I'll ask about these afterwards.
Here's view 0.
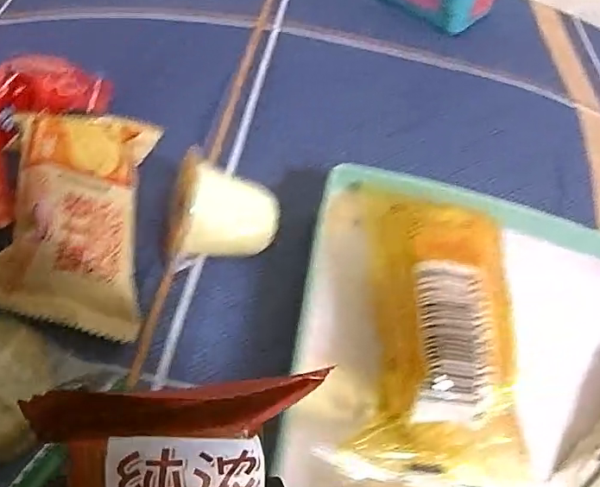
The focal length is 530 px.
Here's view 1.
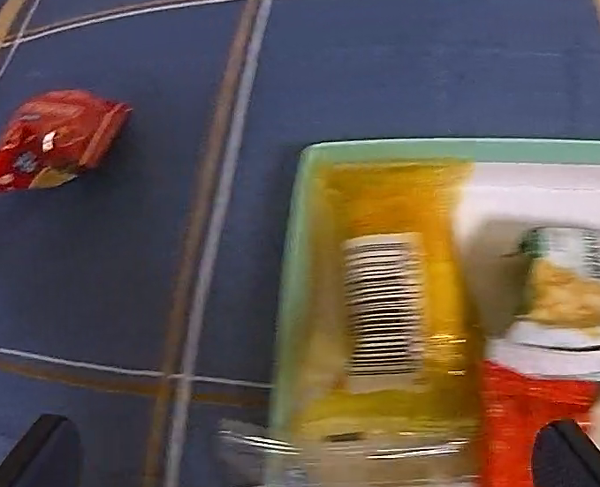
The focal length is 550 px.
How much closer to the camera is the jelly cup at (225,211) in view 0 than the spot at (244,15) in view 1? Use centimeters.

10.6 centimeters.

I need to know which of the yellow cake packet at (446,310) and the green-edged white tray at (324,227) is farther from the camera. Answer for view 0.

The green-edged white tray.

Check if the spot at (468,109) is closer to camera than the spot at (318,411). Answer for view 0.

No.

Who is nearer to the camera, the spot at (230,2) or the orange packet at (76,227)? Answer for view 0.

The orange packet at (76,227).

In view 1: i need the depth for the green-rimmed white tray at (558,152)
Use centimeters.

20.0 centimeters.

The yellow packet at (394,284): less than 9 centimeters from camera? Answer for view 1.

No.

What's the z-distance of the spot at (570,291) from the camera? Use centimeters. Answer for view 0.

22.5 centimeters.

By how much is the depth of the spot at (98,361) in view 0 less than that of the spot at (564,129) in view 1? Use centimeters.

4.5 centimeters.

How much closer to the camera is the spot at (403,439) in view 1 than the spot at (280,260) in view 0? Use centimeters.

5.5 centimeters.

